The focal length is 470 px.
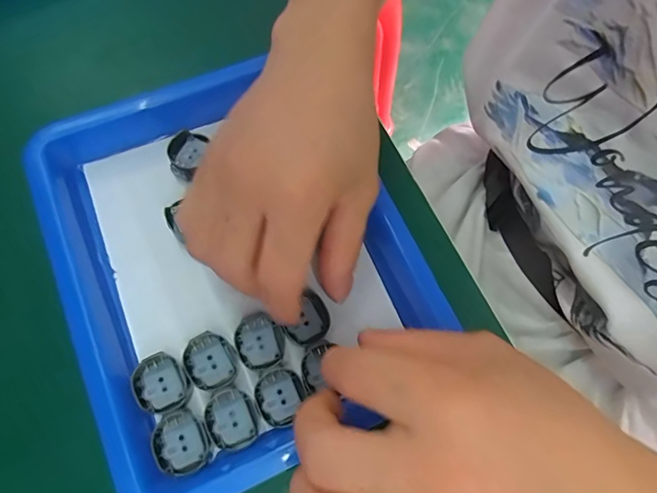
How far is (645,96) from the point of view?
225 mm

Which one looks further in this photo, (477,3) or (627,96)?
(477,3)

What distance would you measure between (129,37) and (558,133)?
0.331 m

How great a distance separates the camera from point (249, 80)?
286mm

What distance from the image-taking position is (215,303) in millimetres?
253

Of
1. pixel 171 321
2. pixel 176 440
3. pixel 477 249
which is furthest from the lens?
pixel 477 249

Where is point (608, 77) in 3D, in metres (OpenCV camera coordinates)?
(0.143, -0.087, 0.241)

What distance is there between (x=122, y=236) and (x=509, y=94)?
0.253 m

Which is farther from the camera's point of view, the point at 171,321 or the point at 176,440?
the point at 171,321

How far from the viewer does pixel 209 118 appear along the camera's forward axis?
0.290 metres

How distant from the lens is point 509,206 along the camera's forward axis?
35.5 cm

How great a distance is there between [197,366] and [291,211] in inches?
3.94

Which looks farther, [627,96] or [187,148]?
[187,148]

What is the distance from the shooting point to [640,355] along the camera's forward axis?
9.78 inches

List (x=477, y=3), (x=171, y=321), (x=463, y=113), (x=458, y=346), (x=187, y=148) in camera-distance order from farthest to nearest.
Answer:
1. (x=477, y=3)
2. (x=463, y=113)
3. (x=187, y=148)
4. (x=171, y=321)
5. (x=458, y=346)

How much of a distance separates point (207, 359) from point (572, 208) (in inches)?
8.61

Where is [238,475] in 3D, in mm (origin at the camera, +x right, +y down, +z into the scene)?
(-40, 102, 206)

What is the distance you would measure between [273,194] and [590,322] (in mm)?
204

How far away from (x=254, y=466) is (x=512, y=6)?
0.311 meters

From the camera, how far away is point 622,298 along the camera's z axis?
9.90 inches

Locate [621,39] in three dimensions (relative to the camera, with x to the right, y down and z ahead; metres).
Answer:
(0.141, -0.099, 0.227)

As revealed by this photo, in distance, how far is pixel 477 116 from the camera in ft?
1.139

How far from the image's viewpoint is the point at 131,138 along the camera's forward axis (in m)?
0.279
